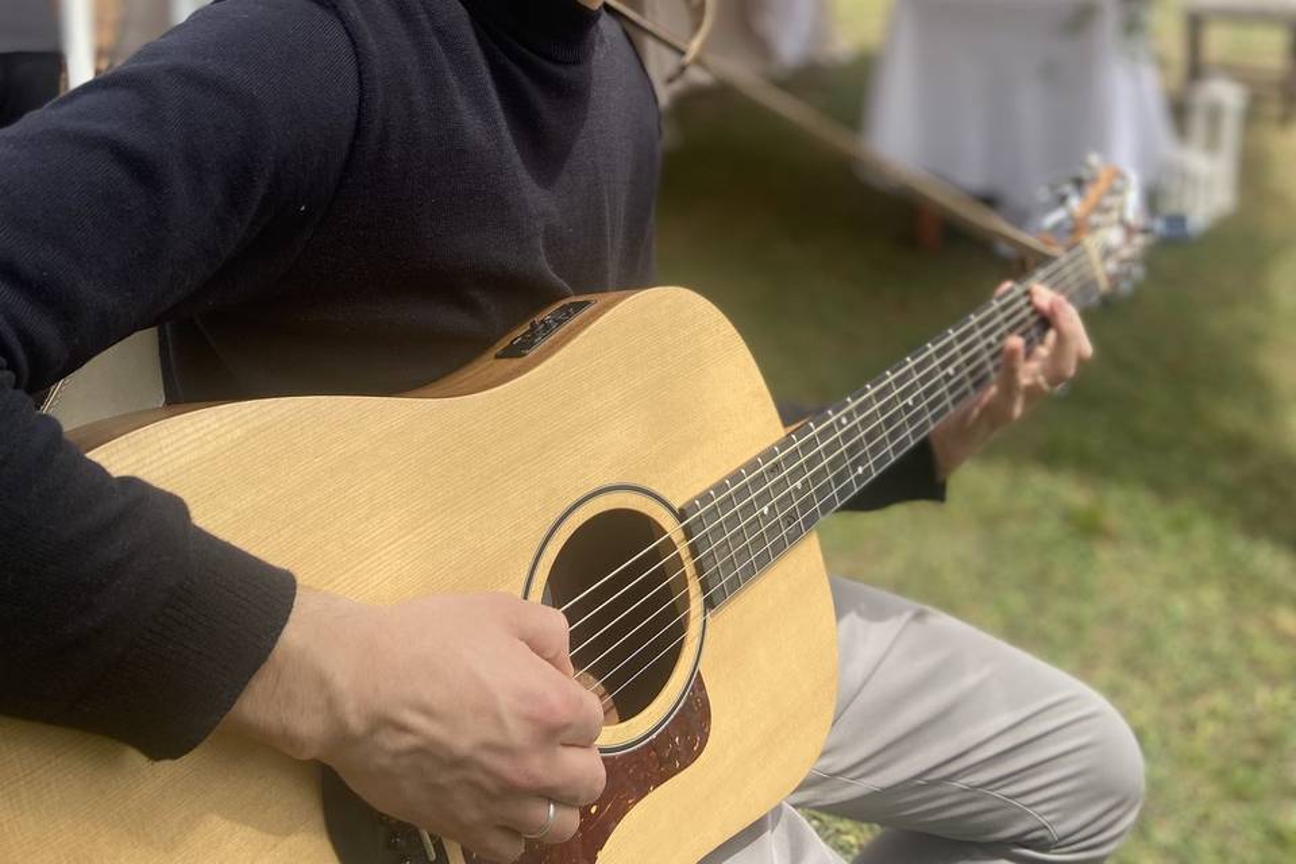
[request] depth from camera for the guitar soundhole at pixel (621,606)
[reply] About 987 mm from the camera.
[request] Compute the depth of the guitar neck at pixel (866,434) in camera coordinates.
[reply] That's 1114 mm.
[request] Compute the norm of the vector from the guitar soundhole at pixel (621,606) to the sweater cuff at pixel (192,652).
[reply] They're about 239 mm apart.
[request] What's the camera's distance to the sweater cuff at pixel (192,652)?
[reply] The sweater cuff at pixel (192,652) sits about 830 mm away.
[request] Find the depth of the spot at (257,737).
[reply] Somewhere near 841 mm.
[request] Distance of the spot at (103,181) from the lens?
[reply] I'd say 815 mm.
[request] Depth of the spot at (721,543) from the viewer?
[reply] I'd say 1011 mm.
